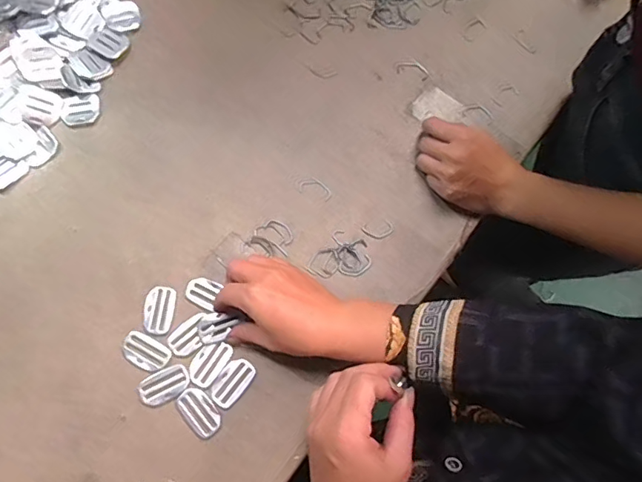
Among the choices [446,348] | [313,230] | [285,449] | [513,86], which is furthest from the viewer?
[513,86]

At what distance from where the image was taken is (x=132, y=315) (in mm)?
478

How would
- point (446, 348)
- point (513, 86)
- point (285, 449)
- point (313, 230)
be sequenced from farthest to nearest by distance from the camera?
1. point (513, 86)
2. point (313, 230)
3. point (285, 449)
4. point (446, 348)

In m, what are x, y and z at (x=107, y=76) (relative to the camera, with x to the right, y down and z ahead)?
(-0.237, -0.182, 0.551)

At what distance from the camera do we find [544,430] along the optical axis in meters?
0.37

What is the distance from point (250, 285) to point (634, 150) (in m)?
0.35

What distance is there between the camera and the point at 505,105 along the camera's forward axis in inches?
22.11

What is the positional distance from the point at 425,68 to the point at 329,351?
1.137 feet

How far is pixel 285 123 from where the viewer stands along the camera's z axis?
54.0cm

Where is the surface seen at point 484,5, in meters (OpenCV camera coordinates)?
(0.195, -0.281, 0.595)

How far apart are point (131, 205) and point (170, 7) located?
249 millimetres

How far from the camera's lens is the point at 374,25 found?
584 millimetres

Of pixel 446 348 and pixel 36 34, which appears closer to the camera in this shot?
pixel 446 348

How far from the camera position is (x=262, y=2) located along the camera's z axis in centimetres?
58.7

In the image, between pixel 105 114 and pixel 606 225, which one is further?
pixel 105 114

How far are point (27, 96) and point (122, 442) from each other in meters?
0.36

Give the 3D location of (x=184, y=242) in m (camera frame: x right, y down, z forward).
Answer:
(-0.136, 0.002, 0.499)

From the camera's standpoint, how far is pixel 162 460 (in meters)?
0.44

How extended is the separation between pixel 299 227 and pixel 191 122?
0.550 feet

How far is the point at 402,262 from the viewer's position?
1.648 feet

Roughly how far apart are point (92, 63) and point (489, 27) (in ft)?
1.50

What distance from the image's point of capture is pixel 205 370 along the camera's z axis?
464 mm
